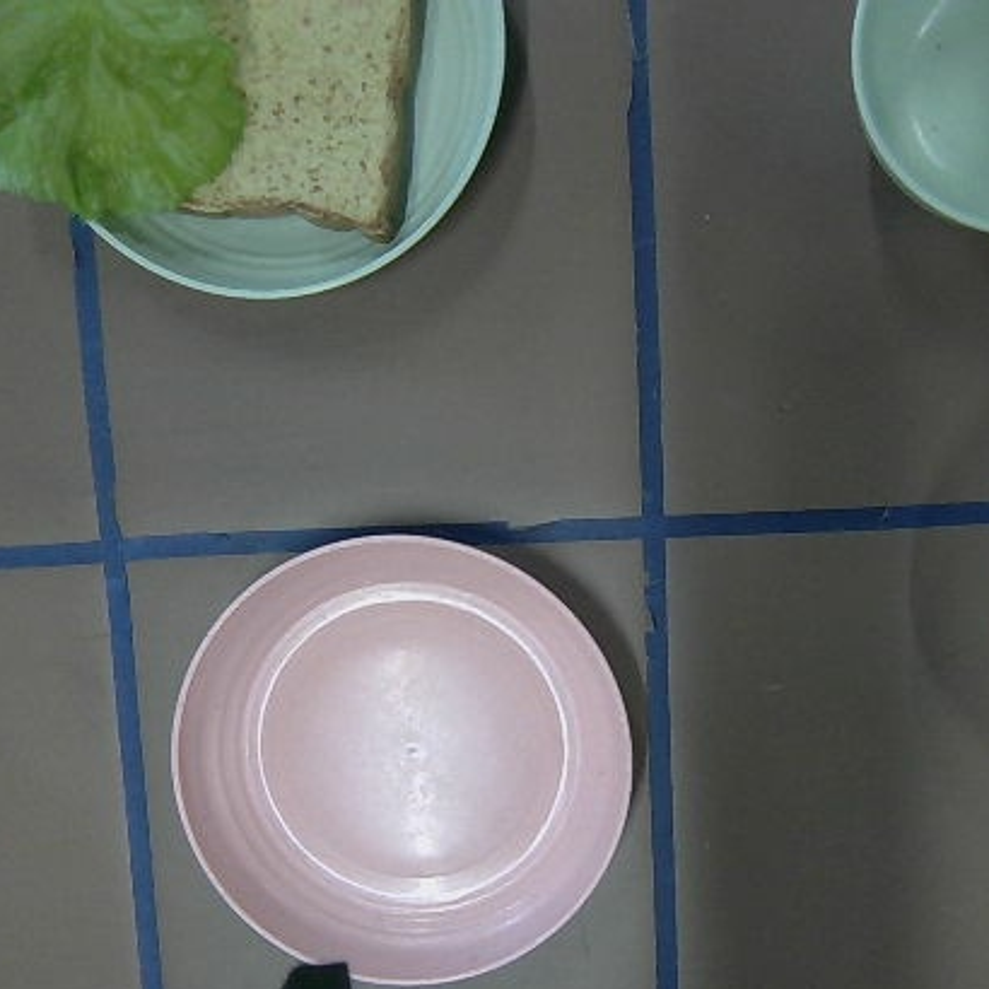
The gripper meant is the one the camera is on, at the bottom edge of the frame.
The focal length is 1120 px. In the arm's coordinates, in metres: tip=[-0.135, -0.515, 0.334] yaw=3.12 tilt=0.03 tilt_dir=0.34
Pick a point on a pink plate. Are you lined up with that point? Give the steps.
Pink plate: at (404, 736)
Where the gripper would land: (651, 621)
Gap right in the image ≈ -0.113 m
Gap up in the image ≈ -0.052 m
Image right, in the arm's axes = (cos(yaw), sin(yaw)) = (cos(3.12), sin(3.12)) = (-1.000, 0.022)
Image up, in the arm's axes = (-sin(yaw), cos(yaw)) = (-0.022, -1.000)
Move = gap right × image right + gap up × image up = -0.113 × (-1.000, 0.022) + (-0.052) × (-0.022, -1.000) = (0.114, 0.050) m
New position = tip + move = (-0.135, -0.515) + (0.114, 0.050) = (-0.021, -0.465) m
Length of the move = √(0.114² + 0.050²) = 0.124 m
Lined up (within 0.02 m)? 0.124 ≥ 0.02, so no
